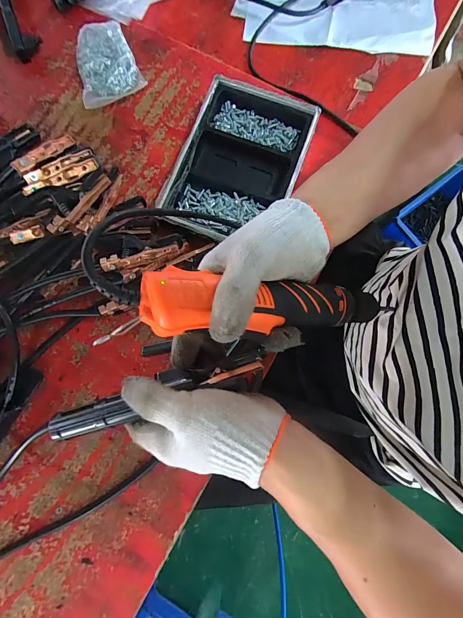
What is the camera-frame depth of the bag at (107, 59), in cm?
46.2
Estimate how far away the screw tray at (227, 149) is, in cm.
42.7
